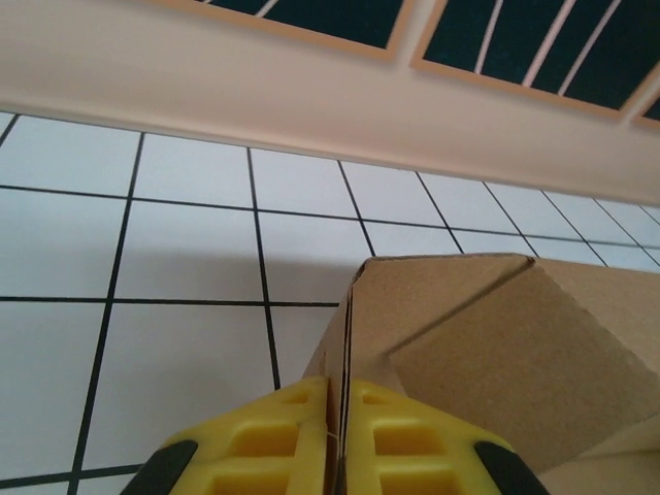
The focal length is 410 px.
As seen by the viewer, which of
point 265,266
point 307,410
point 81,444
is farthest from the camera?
point 265,266

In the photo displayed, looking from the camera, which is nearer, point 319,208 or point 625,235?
point 319,208

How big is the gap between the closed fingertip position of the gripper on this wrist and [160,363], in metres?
0.175

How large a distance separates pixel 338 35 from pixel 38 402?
381mm

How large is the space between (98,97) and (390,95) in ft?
0.985

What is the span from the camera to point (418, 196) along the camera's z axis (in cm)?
44.9

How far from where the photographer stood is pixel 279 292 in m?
0.297

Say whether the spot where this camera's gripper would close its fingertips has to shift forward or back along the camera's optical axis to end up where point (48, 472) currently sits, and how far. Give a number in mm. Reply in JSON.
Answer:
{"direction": "forward", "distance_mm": 90}

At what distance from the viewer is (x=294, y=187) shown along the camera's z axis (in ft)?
1.291

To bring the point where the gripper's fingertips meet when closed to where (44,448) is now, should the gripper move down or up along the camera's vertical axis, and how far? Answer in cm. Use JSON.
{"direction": "down", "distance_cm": 5.9}

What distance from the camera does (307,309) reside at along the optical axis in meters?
0.294

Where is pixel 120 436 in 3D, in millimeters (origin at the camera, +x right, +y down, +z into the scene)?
(-104, 94, 202)

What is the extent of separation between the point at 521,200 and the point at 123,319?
47.0 centimetres

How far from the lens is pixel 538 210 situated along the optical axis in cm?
51.0

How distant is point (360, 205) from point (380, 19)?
0.183m

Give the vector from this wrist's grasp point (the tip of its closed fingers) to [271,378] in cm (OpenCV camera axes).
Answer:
(-3.6, 4.4, 15.4)

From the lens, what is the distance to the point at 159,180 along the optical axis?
344 mm

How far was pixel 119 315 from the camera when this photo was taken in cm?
24.8

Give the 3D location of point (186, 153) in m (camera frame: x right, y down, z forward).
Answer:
(-0.133, -0.091, 0.382)

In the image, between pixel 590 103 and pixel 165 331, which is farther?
pixel 590 103

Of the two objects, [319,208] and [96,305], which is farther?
[319,208]

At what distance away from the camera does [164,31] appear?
0.365 m

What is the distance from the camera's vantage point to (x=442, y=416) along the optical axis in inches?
2.86

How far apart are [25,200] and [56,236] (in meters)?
0.043

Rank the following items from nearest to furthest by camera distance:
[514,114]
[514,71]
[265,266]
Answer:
1. [265,266]
2. [514,71]
3. [514,114]

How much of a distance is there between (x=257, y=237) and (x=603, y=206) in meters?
0.519

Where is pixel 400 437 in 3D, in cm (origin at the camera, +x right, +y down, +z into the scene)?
(1.3, 3.3, 7.2)
